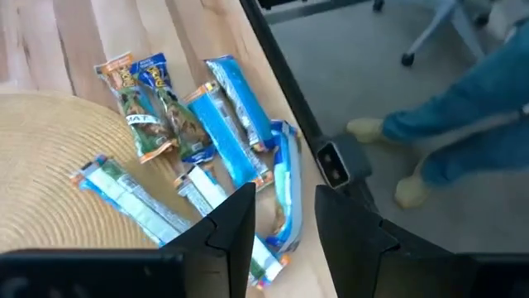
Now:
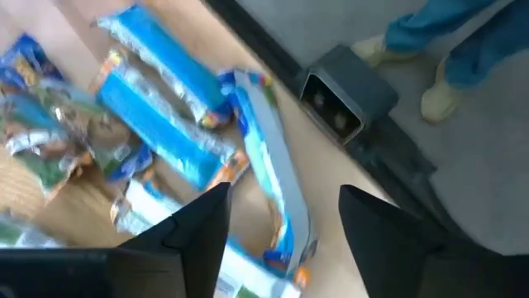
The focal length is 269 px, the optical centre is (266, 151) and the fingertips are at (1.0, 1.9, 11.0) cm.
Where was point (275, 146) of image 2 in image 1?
[294, 176]
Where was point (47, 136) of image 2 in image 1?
[154, 121]
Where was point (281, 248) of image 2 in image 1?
[279, 236]
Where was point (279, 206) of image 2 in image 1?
[285, 211]
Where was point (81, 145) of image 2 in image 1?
[174, 133]
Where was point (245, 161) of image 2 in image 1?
[271, 179]
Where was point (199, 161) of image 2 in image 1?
[244, 169]
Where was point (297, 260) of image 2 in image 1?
[285, 248]
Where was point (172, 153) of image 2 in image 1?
[229, 158]
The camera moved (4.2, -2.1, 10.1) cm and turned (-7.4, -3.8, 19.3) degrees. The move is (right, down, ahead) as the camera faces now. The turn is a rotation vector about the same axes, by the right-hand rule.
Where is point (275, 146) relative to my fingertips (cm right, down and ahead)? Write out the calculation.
Same point in image 1: (294, 176)
Lens distortion: small
Without the rotation = (294, 176) rotated by (7.4, 3.8, -19.3) degrees = (313, 128)
Shift in x = 313 - 275 = 38 px
Pixels from centre = 313 - 266 = 47 px
Depth = (focal length · move right - pixels from centre · move ahead) / shift = (269 · 4.2 - 47 · 10.1) / 38 = (1129.8 - 474.7) / 38 = 655.1 / 38 = 17.2 cm
Right of the camera = (x - centre x) · depth / focal length = (275 - 266) · 17.2 / 269 = 0.6 cm
Down from the camera = (y - centre y) · depth / focal length = (146 - 151) · 17.2 / 269 = -0.3 cm
From the fingertips = (right, down, depth) - fingertips = (0.6, -0.3, 17.2) - (1.0, 1.9, 11.0) = (-0.4, -2.2, 6.2) cm
Between the fingers? no
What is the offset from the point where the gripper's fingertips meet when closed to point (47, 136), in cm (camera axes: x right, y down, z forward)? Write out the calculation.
Same point in image 1: (154, 121)
Lens distortion: small
Without the rotation = (154, 121) rotated by (7.4, 3.8, -19.3) degrees = (163, 123)
Shift in x = 163 - 47 = 116 px
Pixels from centre = 163 - 266 = -103 px
Depth = (focal length · move right - pixels from centre · move ahead) / shift = (269 · 4.2 - (-103) · 10.1) / 116 = (1129.8 - (-1040.3)) / 116 = 2170.1 / 116 = 18.7 cm
Right of the camera ≈ -15.5 cm
Down from the camera ≈ -1.0 cm
From the fingertips = (right, down, depth) - fingertips = (-15.5, -1.0, 18.7) - (1.0, 1.9, 11.0) = (-16.5, -2.9, 7.7) cm
Between the fingers? no
